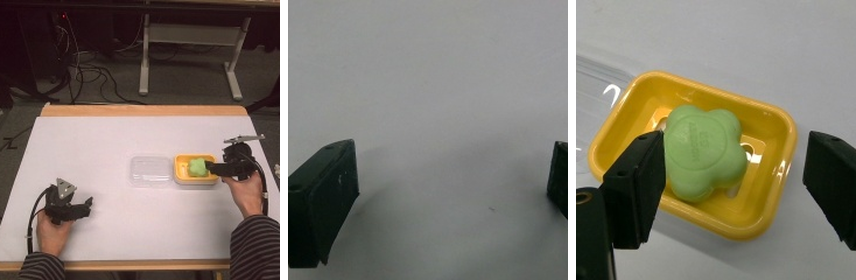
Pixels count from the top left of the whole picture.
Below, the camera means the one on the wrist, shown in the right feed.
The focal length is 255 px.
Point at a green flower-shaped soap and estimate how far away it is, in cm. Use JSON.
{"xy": [706, 152], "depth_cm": 15.5}
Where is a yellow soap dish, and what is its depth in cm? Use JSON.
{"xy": [758, 222], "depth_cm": 14.7}
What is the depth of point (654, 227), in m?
0.183
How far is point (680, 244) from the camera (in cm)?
17.7
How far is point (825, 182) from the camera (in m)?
0.085
